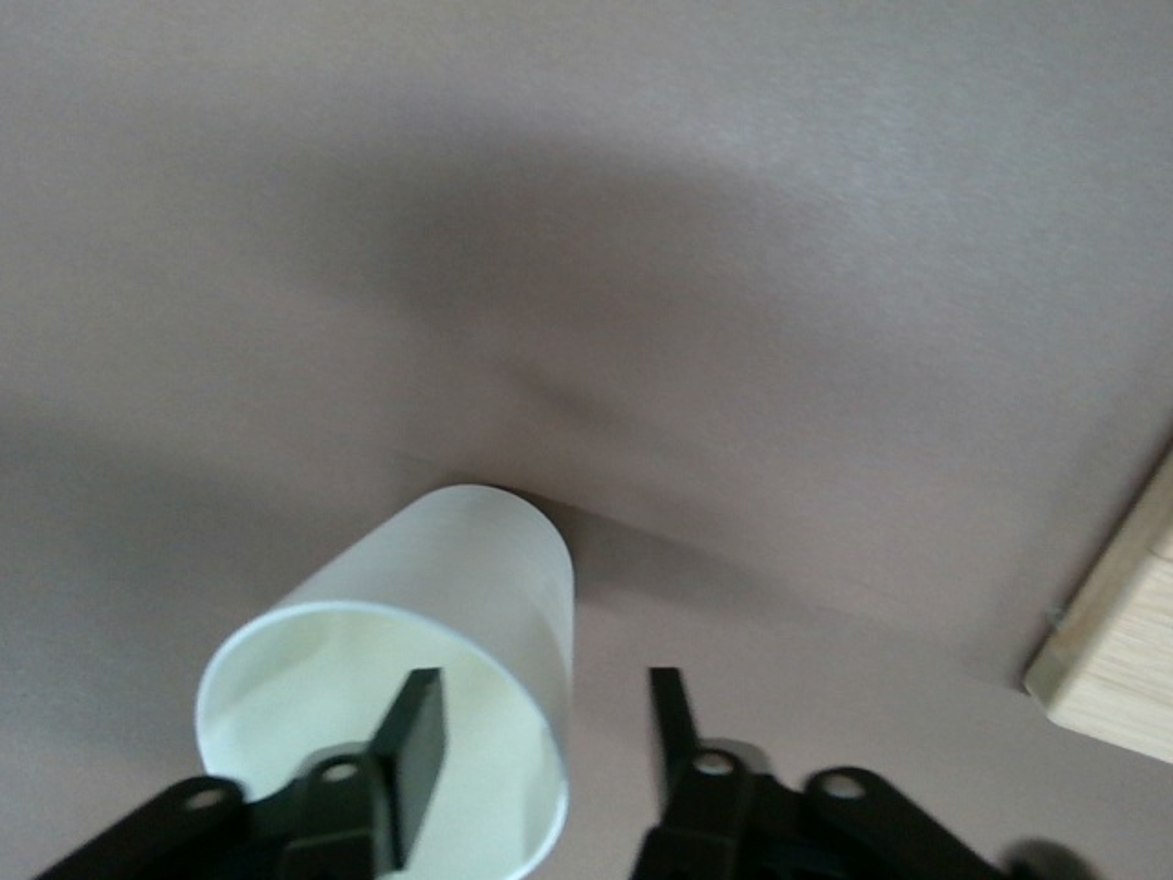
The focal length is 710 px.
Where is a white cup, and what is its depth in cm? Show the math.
Location: (459, 585)
Opposite edges: (204, 678), (569, 685)
Span in pixels = sqrt((569 - 204)**2 + (685 - 678)**2) = 365 px
True span ~ 7.4 cm
Depth = focal length * true span / span in pixels = 710 * 7.4 / 365 = 14.4 cm
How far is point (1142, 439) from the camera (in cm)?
17.7
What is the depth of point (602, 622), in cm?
21.2
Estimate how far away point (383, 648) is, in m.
0.193
